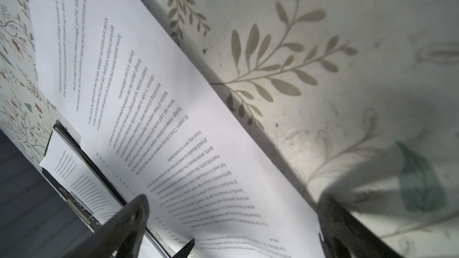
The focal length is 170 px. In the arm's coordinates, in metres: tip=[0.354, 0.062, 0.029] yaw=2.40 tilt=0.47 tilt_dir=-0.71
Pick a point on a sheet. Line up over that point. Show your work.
Sheet: at (165, 141)
Where the gripper would land: (247, 174)
Error right in the image ~ -0.072 m
Error up in the image ~ 0.002 m
Image right, in the arm's axes = (cos(yaw), sin(yaw)) = (cos(2.40), sin(2.40)) = (-0.737, 0.675)
Image up, in the arm's axes = (-sin(yaw), cos(yaw)) = (-0.675, -0.737)
Move = error right * image right + error up * image up = -0.072 * (-0.737, 0.675) + 0.002 * (-0.675, -0.737) = (0.052, -0.050) m
Goal = tip + move = (0.354, 0.062) + (0.052, -0.050) = (0.406, 0.012) m
Length of the move = sqrt(0.052**2 + (-0.050)**2) = 0.072 m
Lined up already (within 0.02 m)? 0.072 >= 0.02, so no
